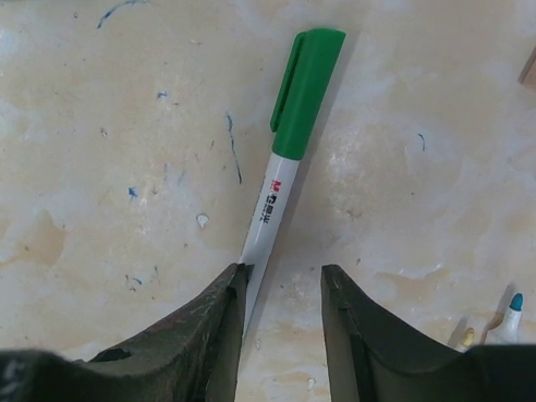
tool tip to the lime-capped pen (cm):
7.0
